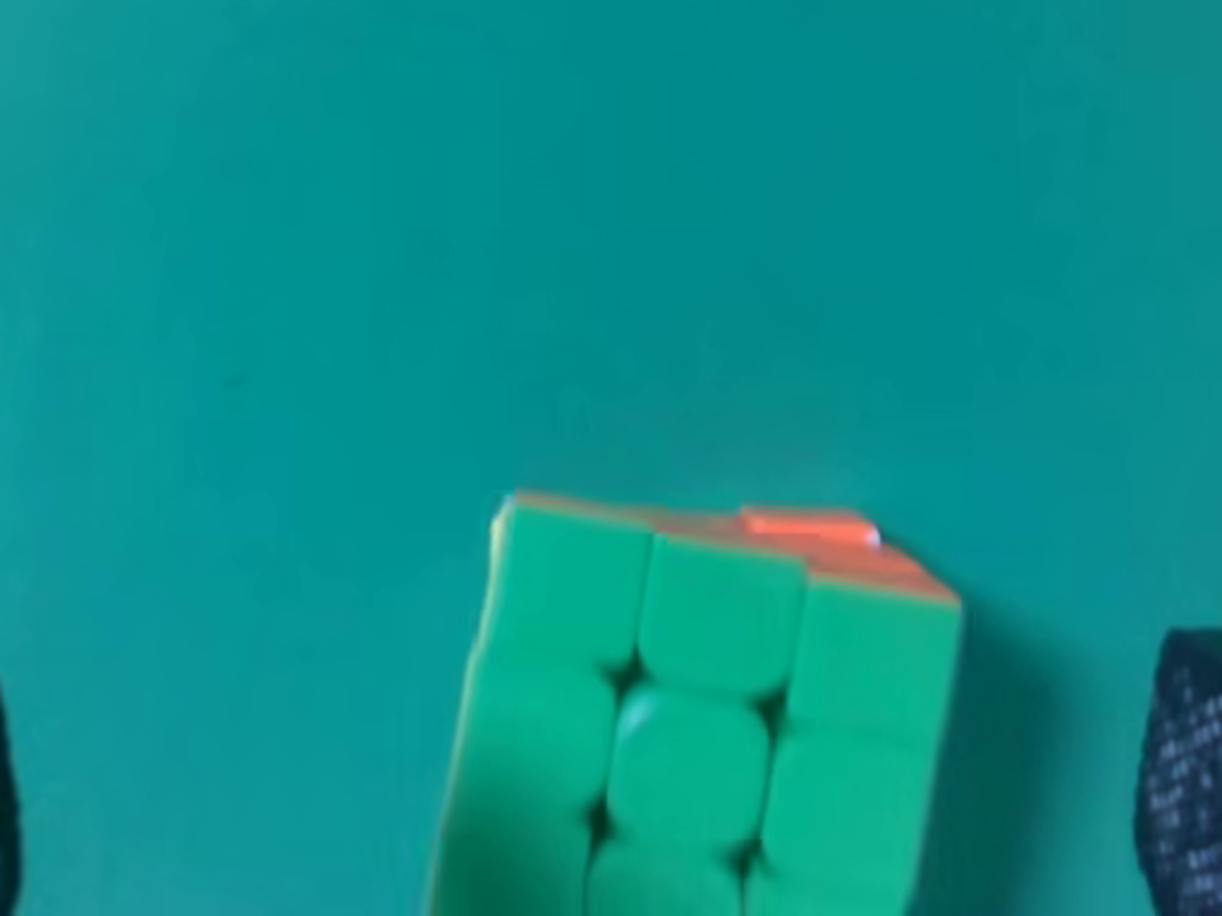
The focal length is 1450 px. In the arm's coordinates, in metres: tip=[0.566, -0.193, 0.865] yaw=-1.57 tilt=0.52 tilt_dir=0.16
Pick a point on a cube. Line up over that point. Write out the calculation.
Cube: at (692, 754)
Where the gripper would land: (564, 648)
Offset right in the image ~ 0.014 m
Offset up in the image ~ -0.012 m
Image right, in the arm's axes = (cos(yaw), sin(yaw)) = (cos(-1.57), sin(-1.57)) = (0.001, -1.000)
Image up, in the arm's axes = (-sin(yaw), cos(yaw)) = (1.000, 0.001)
Move = offset right * image right + offset up * image up = 0.014 * (0.001, -1.000) + (-0.012) * (1.000, 0.001) = (-0.012, -0.014) m
Target = tip + move = (0.566, -0.193) + (-0.012, -0.014) = (0.554, -0.207) m
Distance to move = sqrt((-0.012)**2 + (-0.014)**2) = 0.018 m
Lined up to begin with (within 0.02 m)? 0.018 < 0.02, so yes
